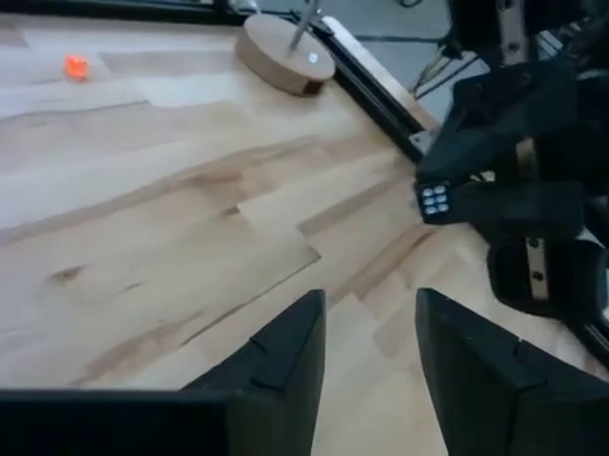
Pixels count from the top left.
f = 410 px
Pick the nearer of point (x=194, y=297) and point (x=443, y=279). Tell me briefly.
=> I'd say point (x=194, y=297).
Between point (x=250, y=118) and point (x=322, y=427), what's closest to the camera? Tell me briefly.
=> Point (x=322, y=427), I think.
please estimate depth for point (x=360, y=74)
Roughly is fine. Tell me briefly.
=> 69 cm.
